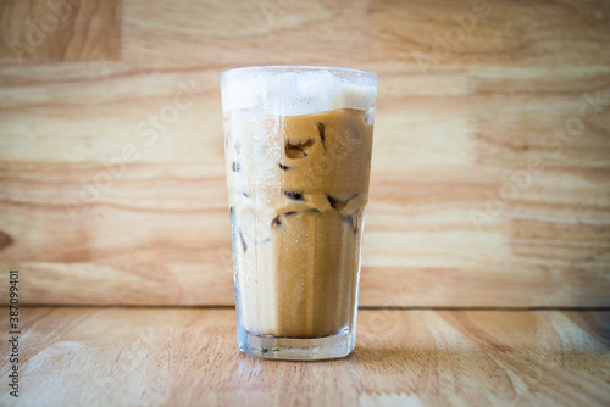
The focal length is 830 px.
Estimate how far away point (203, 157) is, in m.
0.566
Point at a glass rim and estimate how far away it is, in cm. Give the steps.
Pixel: (298, 68)
Endpoints: (222, 72), (376, 73)
Size in pixels = √((376 − 222)² + (73 − 72)²) = 154 px
Physical size ≈ 8.1 cm
Distance from the camera = focal length × physical size / size in pixels = 830 × 8.1 / 154 = 43.7 cm
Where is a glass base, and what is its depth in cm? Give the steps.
Pixel: (297, 346)
Endpoints: (239, 346), (354, 345)
Size in pixels = √((354 − 239)² + (346 − 345)²) = 115 px
Physical size ≈ 6.3 cm
Distance from the camera = focal length × physical size / size in pixels = 830 × 6.3 / 115 = 45.5 cm
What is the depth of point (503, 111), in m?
0.566
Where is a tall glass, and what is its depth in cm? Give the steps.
Pixel: (297, 205)
Endpoints: (297, 358), (299, 66)
Size in pixels = √((299 − 297)² + (358 − 66)²) = 292 px
Physical size ≈ 15.8 cm
Distance from the camera = focal length × physical size / size in pixels = 830 × 15.8 / 292 = 44.9 cm
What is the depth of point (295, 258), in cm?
44.8
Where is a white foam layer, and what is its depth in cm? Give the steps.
Pixel: (297, 90)
Endpoints: (221, 90), (376, 89)
Size in pixels = √((376 − 221)² + (90 − 89)²) = 155 px
Physical size ≈ 8.2 cm
Distance from the camera = focal length × physical size / size in pixels = 830 × 8.2 / 155 = 43.9 cm
